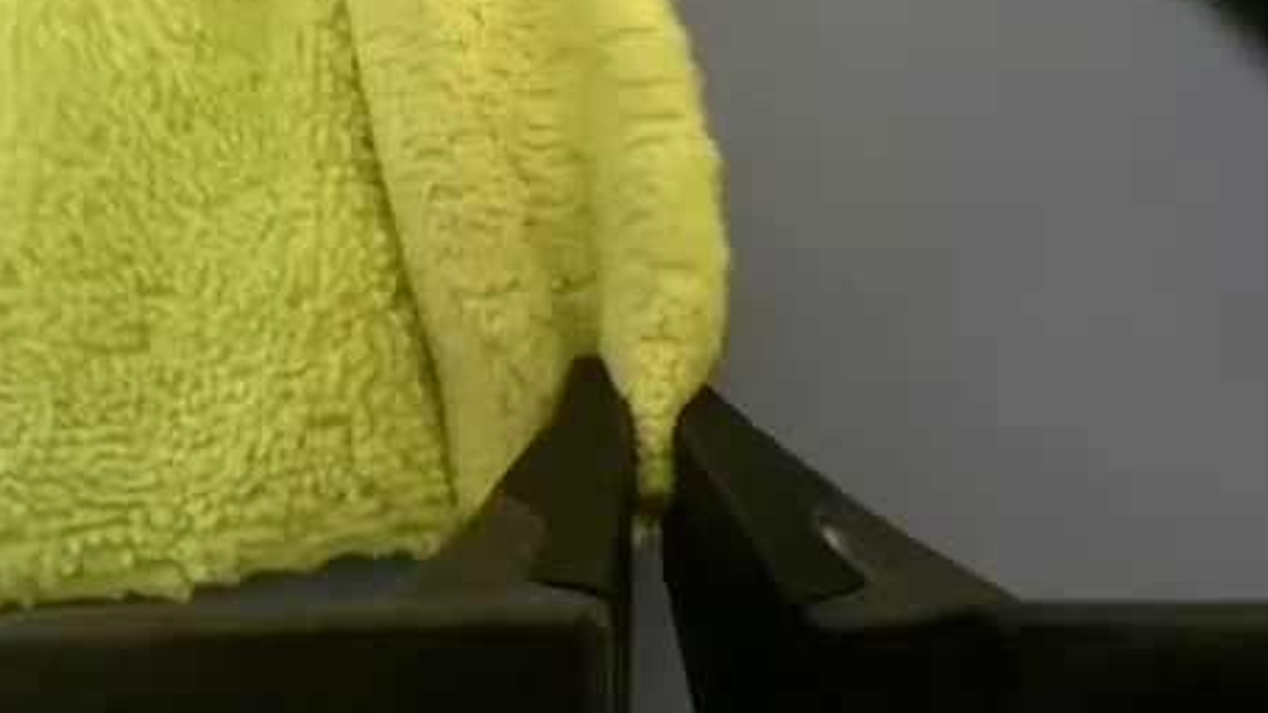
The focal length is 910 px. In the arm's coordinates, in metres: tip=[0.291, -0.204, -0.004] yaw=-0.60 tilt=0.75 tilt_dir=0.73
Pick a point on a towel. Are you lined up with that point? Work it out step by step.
Towel: at (642, 377)
Spot straight below the gripper: (602, 455)
Error right in the image ≈ -0.004 m
Error up in the image ≈ 0.002 m
Image right, in the arm's axes = (cos(yaw), sin(yaw)) = (cos(-0.60), sin(-0.60)) = (0.825, -0.565)
Image up, in the arm's axes = (-sin(yaw), cos(yaw)) = (0.565, 0.825)
Move = error right × image right + error up × image up = -0.004 × (0.825, -0.565) + 0.002 × (0.565, 0.825) = (-0.002, 0.004) m
Goal = tip + move = (0.291, -0.204) + (-0.002, 0.004) = (0.289, -0.200) m
Distance to move = √((-0.002)² + 0.004²) = 0.004 m
Lined up (within 0.02 m)? 0.004 < 0.02, so yes
